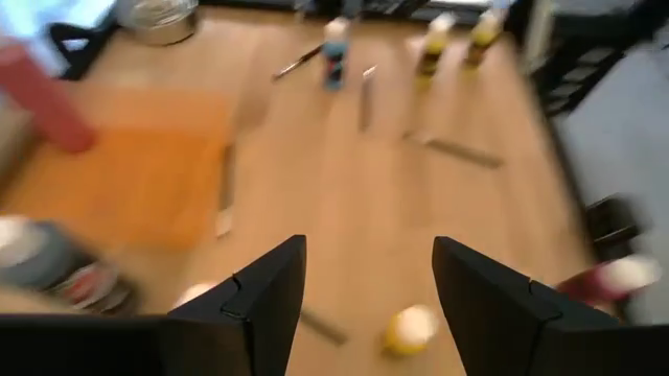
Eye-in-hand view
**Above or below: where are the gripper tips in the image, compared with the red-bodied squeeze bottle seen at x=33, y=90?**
below

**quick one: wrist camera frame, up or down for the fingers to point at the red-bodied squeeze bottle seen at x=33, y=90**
up

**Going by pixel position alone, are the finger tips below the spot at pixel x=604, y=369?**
no

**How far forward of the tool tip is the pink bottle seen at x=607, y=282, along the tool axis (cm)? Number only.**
16.7

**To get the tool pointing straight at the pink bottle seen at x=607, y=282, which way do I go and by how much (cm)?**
right 23.9, then down 13.0

